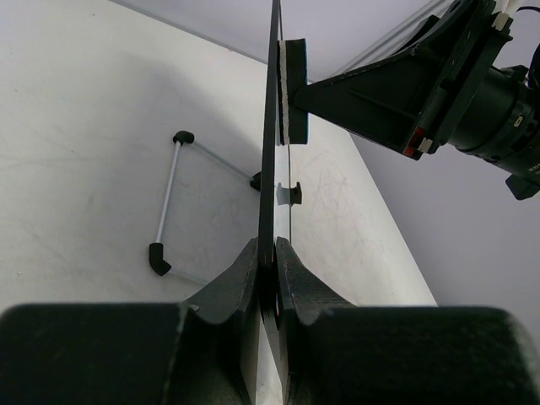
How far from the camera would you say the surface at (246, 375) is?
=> Approximately 6.7 cm.
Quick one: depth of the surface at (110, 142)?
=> Approximately 27.3 cm.
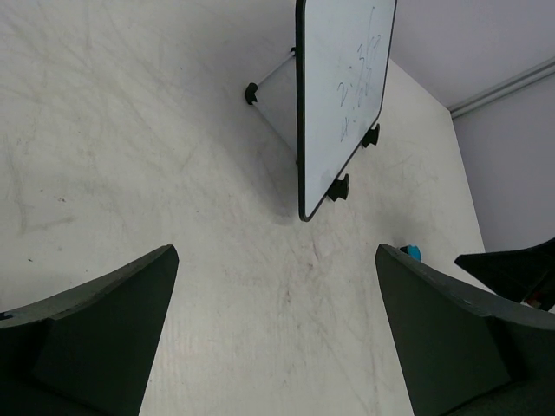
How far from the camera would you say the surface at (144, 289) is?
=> Approximately 11.4 cm.
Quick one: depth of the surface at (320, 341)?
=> Approximately 34.7 cm.
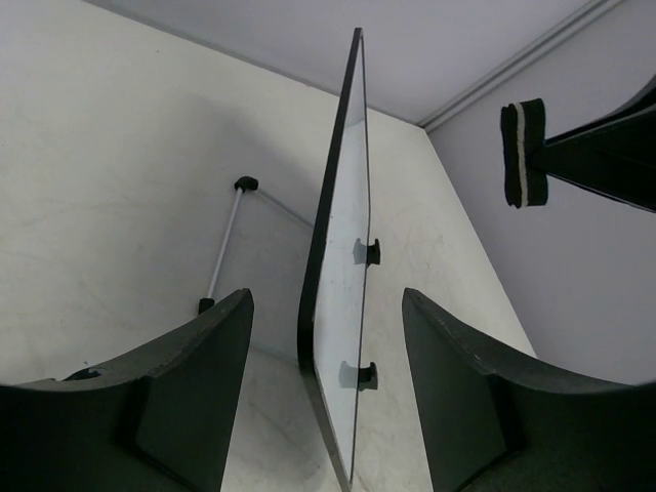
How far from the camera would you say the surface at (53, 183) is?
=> Approximately 24.6 cm.
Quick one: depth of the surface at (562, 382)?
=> Approximately 6.5 cm.
